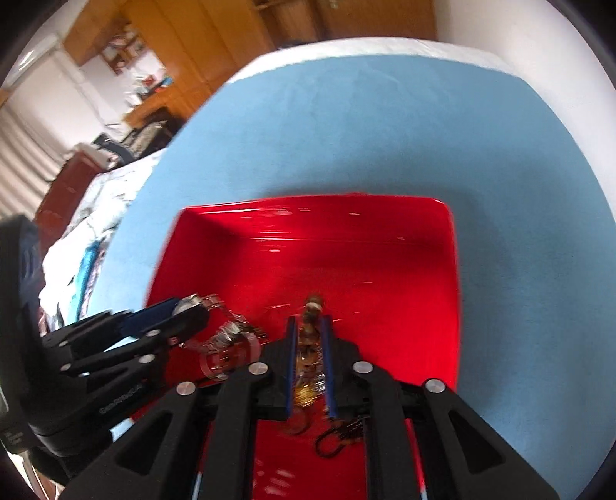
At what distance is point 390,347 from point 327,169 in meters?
0.21

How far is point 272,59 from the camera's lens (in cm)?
60.8

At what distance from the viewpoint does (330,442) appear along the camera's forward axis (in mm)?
147

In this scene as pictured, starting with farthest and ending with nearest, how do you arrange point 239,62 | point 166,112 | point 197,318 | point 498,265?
point 166,112, point 239,62, point 498,265, point 197,318

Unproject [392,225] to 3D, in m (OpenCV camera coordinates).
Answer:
(0.068, -0.029, 0.185)

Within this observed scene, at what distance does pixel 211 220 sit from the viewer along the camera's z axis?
228mm

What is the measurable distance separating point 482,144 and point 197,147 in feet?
1.66

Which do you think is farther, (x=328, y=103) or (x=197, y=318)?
(x=328, y=103)

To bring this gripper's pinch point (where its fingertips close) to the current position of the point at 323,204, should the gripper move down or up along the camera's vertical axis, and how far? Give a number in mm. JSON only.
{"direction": "up", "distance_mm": 80}

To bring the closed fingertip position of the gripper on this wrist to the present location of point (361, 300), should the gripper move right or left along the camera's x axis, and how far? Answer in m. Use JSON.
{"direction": "right", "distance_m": 0.043}

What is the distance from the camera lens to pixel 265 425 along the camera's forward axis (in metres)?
0.17

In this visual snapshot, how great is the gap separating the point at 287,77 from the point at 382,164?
451mm

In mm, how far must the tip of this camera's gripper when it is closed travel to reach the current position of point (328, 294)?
76

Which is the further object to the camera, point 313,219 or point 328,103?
point 328,103

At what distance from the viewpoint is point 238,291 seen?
229 mm

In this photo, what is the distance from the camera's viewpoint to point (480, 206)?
19.4 cm

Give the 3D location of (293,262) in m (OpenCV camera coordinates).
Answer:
(-0.015, 0.001, 0.226)

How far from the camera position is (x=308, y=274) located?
0.710 ft

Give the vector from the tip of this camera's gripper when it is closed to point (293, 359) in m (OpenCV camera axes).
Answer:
(-0.007, 0.002, -0.043)

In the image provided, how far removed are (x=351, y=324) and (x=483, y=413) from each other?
140mm

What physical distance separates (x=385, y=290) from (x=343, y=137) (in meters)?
0.22

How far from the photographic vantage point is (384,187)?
0.785 ft

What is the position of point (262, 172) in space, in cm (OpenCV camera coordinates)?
(-6.4, -12.0, 30.4)

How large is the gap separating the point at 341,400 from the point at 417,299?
13.8cm

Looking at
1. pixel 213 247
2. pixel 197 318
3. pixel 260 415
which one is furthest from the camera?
pixel 213 247

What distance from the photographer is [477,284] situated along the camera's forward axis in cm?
16.6

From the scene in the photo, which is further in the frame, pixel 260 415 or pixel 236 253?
pixel 236 253
